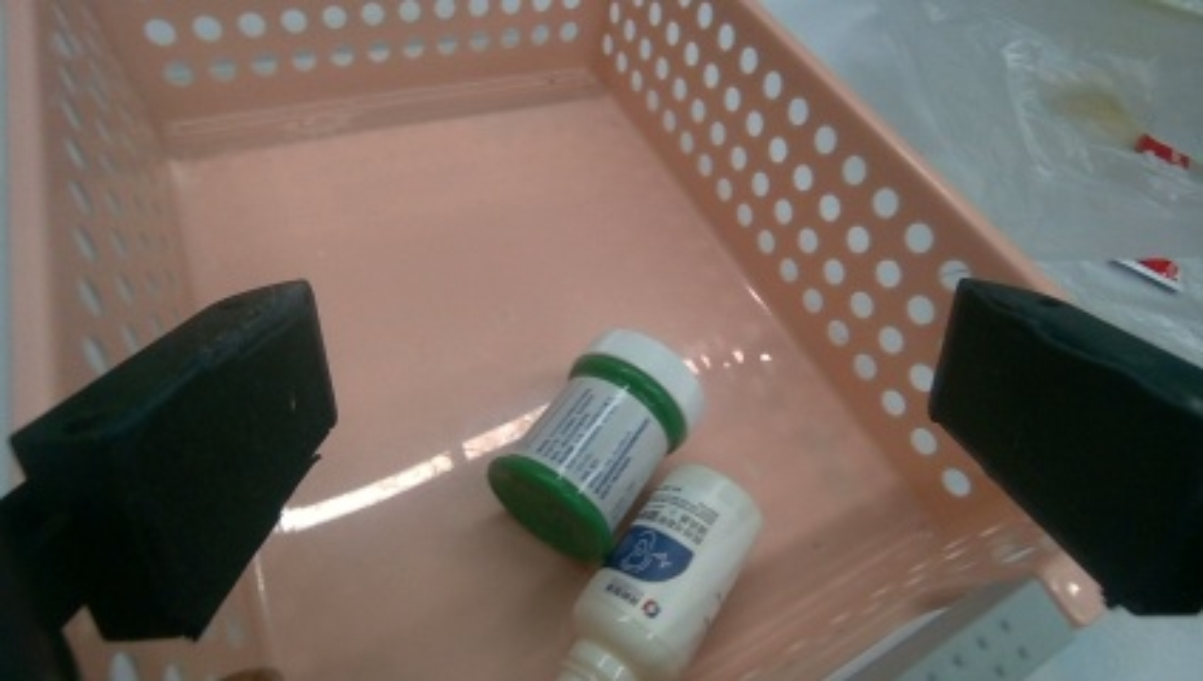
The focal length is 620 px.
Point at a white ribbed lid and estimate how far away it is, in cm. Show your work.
Pixel: (628, 347)
Edges: (604, 332), (701, 406)
Size in pixels = sqrt((701 - 604)^2 + (406 - 332)^2) = 122 px
True size ≈ 3.5 cm
Depth = focal length * true size / size in pixels = 620 * 3.5 / 122 = 17.8 cm
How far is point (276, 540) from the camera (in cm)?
16.8
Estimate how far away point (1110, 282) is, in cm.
28.7
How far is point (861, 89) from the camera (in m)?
0.348
